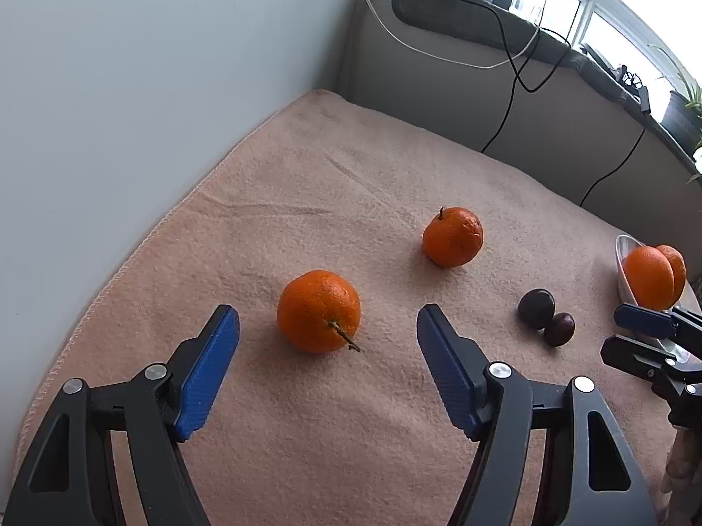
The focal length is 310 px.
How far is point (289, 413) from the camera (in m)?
0.114
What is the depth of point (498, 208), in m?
0.266
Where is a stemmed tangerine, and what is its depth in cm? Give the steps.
Position in the image: (319, 311)
Endpoints: (318, 269), (318, 354)
Apparent size = 354 − 269 = 85 px
True size ≈ 3.7 cm
Depth = focal length × true size ÷ apparent size = 310 × 3.7 ÷ 85 = 13.5 cm
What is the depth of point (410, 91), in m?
0.451
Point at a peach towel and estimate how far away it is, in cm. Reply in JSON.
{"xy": [336, 448], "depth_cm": 10.5}
